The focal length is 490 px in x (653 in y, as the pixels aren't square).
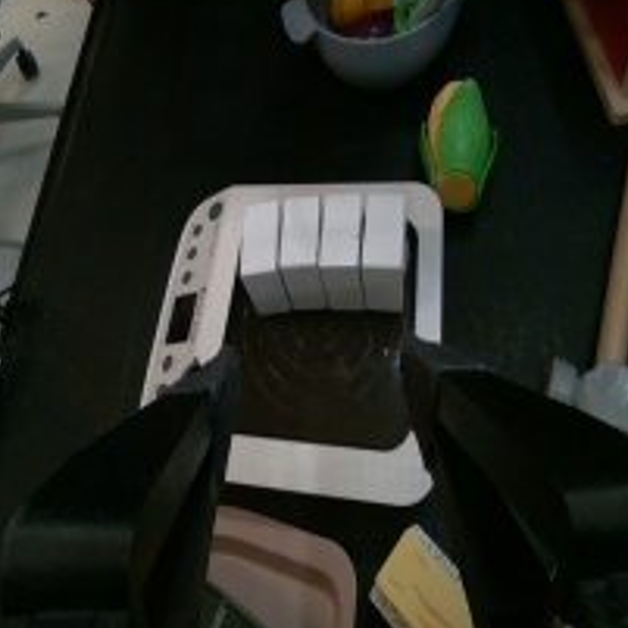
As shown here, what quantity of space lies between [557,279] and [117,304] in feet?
1.086

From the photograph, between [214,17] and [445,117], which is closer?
[445,117]

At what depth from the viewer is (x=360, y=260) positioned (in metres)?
0.297

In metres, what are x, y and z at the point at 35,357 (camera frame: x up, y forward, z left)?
(-0.027, 0.394, 0.229)

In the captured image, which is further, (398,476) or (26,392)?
(26,392)

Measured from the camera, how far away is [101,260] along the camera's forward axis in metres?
0.420

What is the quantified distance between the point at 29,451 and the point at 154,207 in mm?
179

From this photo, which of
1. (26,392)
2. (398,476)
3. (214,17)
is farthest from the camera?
(214,17)

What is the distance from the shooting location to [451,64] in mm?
418

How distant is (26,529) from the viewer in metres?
0.060

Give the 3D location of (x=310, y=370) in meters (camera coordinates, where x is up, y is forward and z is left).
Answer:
(-0.027, 0.320, 0.002)

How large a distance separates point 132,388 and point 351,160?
21.9cm

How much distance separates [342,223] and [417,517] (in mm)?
140

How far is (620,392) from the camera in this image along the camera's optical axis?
27.9 centimetres

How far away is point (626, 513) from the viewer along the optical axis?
6.0 centimetres

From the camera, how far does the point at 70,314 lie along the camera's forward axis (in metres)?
0.404

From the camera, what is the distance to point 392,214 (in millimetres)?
304

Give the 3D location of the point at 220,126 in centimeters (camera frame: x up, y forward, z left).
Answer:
(13.1, 45.1, 8.7)

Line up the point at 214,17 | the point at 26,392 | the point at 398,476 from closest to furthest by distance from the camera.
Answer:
the point at 398,476
the point at 26,392
the point at 214,17

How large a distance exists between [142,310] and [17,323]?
4.77 inches

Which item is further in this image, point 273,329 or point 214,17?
point 214,17

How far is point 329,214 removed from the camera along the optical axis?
12.26 inches

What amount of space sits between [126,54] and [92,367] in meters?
0.287
